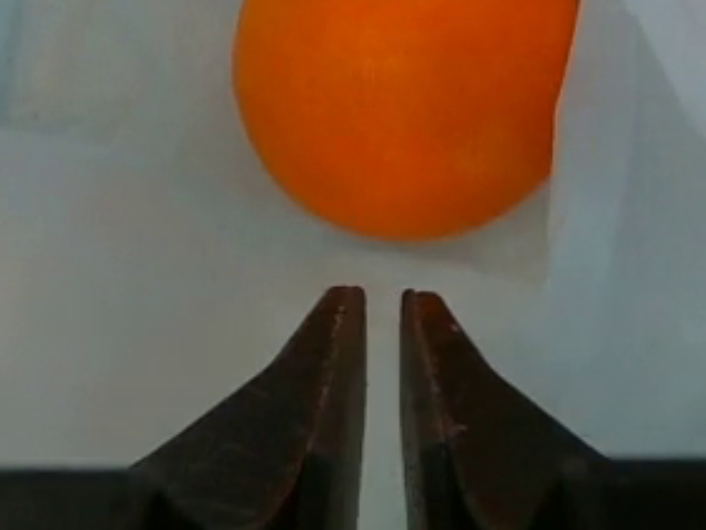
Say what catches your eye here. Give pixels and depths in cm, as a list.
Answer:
- orange [403, 56]: 18.3 cm

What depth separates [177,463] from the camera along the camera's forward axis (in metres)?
0.09

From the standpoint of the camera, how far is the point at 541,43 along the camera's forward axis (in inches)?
7.42

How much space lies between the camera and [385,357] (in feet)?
0.76

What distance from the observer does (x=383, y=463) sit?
226 millimetres

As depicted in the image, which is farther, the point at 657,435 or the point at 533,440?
the point at 657,435

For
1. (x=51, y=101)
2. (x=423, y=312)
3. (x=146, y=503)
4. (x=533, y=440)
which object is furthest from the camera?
(x=51, y=101)

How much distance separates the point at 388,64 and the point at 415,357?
81 millimetres

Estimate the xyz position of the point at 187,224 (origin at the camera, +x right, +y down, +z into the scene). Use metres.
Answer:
(-0.041, -0.010, 0.247)

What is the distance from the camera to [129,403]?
247mm

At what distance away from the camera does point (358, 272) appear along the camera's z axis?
238 millimetres

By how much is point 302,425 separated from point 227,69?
0.17m

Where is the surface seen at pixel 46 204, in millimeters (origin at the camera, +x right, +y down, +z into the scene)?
(-78, -16, 254)

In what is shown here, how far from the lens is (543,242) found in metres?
0.23

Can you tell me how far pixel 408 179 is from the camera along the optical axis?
193 millimetres

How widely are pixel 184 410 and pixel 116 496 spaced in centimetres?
21.0

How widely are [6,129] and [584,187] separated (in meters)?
0.15

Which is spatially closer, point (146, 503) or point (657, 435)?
point (146, 503)
